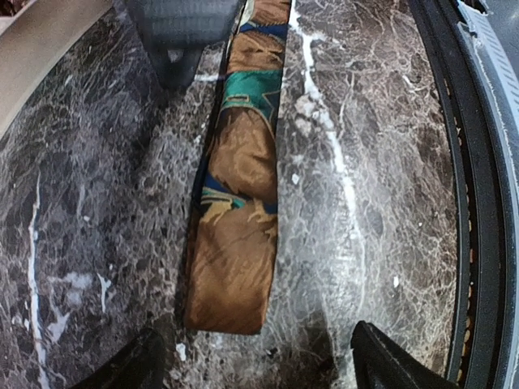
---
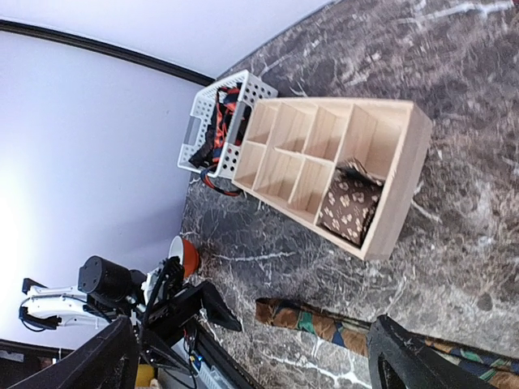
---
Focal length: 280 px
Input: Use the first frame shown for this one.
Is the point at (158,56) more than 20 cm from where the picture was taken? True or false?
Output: false
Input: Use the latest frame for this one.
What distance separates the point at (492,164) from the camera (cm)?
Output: 19.1 cm
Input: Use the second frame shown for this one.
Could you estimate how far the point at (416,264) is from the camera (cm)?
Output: 24.4 cm
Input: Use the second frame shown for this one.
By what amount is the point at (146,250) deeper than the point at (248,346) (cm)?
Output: 39.4 cm
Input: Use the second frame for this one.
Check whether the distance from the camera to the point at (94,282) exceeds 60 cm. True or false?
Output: false
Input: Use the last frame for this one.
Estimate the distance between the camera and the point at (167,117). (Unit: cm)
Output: 88.1 cm
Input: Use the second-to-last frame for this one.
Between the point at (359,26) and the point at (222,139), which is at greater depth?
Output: the point at (359,26)
